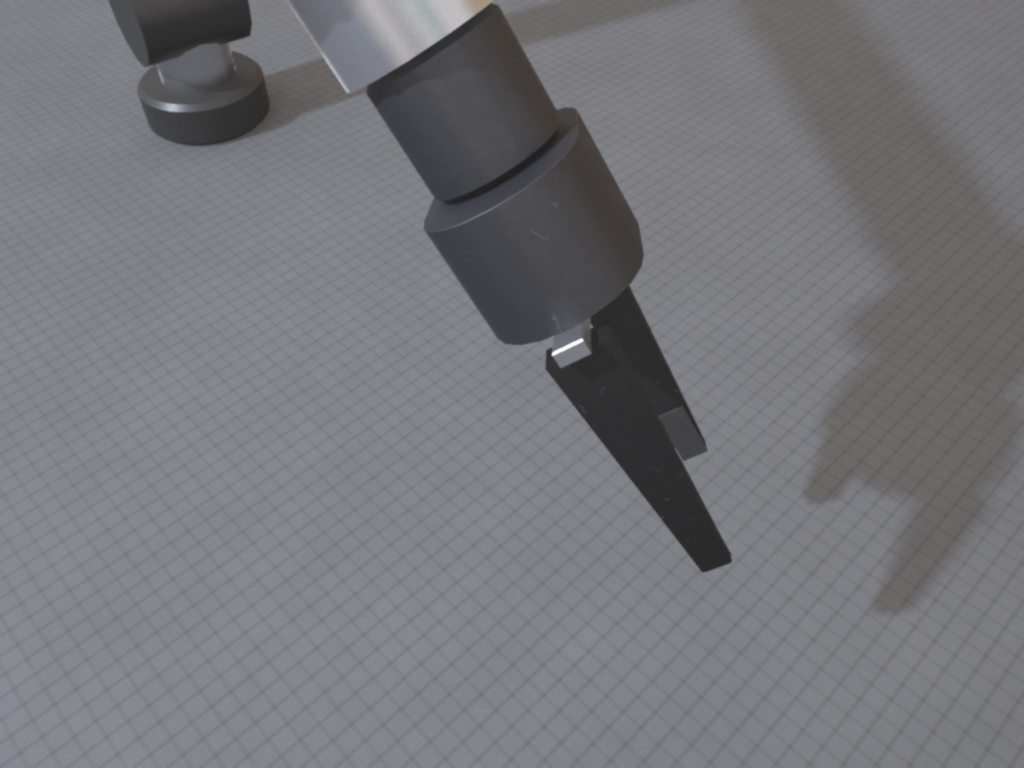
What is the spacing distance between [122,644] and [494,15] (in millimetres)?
319

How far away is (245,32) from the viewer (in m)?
0.654

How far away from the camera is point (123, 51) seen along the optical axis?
0.783 meters

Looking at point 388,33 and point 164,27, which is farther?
point 164,27

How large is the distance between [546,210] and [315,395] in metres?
0.284

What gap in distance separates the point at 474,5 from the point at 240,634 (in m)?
0.294

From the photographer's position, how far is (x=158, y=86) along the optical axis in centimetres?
66.9

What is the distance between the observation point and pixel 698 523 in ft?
0.982

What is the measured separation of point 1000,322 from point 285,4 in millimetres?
700

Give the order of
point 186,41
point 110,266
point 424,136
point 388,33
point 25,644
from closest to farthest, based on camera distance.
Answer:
point 388,33 → point 424,136 → point 25,644 → point 110,266 → point 186,41

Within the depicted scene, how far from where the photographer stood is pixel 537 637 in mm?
393

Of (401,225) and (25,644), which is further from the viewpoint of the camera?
(401,225)

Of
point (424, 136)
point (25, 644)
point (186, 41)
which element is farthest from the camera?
point (186, 41)

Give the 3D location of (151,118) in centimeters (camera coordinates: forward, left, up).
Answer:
(66.8, 28.1, 20.7)

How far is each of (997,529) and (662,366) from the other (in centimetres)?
21.5

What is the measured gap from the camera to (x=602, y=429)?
0.277 meters

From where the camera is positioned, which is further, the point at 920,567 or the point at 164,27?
the point at 164,27

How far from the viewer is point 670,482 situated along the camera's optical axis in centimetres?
28.9

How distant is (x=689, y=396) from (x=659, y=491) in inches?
8.29

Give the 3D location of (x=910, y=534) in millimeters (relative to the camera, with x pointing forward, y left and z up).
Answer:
(430, -199, -75)

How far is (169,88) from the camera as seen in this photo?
66.4 cm

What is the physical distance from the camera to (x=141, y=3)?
593 millimetres

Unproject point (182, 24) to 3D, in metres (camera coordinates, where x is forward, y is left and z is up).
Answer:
(0.613, 0.235, 0.257)
